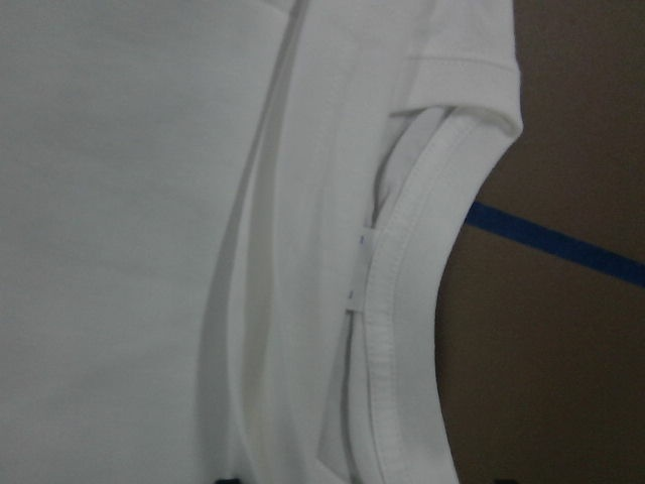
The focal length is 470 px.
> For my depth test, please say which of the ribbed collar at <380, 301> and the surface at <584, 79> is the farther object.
surface at <584, 79>
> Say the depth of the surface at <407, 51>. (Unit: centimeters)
17.7
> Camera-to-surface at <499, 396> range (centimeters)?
17.7
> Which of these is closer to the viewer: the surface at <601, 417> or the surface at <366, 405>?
surface at <366, 405>
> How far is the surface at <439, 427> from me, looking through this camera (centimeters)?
16.7
